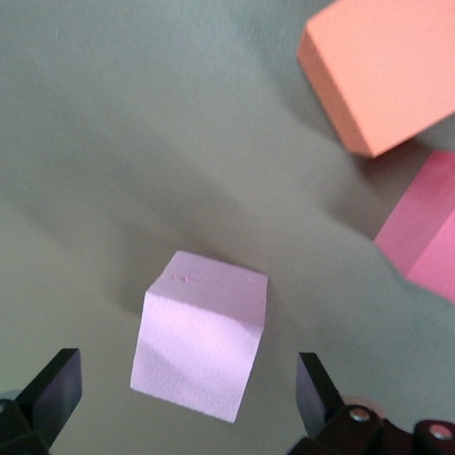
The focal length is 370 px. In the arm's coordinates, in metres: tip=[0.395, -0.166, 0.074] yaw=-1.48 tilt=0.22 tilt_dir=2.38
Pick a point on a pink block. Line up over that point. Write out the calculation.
Pink block: pixel (202, 346)
Where the gripper would land: (197, 349)
Offset right in the picture ≈ 0.002 m
Offset up in the picture ≈ 0.003 m
Picture right, in the arm's axes = (cos(yaw), sin(yaw)) = (cos(-1.48), sin(-1.48)) = (0.091, -0.996)
Picture up, in the arm's axes = (-sin(yaw), cos(yaw)) = (0.996, 0.091)
Move = offset right · picture right + offset up · picture up = 0.002 · (0.091, -0.996) + 0.003 · (0.996, 0.091) = (0.003, -0.002) m
Target = tip + move = (0.395, -0.166) + (0.003, -0.002) = (0.398, -0.168) m
Length of the move = √(0.003² + (-0.002)²) = 0.004 m
Lined up before moving (within 0.02 m)? 0.004 < 0.02, so yes
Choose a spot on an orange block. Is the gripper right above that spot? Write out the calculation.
Orange block: pixel (409, 66)
Where the gripper would land: (197, 349)
Offset right in the picture ≈ 0.086 m
Offset up in the picture ≈ 0.127 m
Picture right, in the arm's axes = (cos(yaw), sin(yaw)) = (cos(-1.48), sin(-1.48)) = (0.091, -0.996)
Picture up, in the arm's axes = (-sin(yaw), cos(yaw)) = (0.996, 0.091)
Move = offset right · picture right + offset up · picture up = 0.086 · (0.091, -0.996) + 0.127 · (0.996, 0.091) = (0.134, -0.074) m
Target = tip + move = (0.395, -0.166) + (0.134, -0.074) = (0.529, -0.240) m
Length of the move = √(0.134² + (-0.074)²) = 0.153 m
Lined up (within 0.02 m)? 0.153 ≥ 0.02, so no
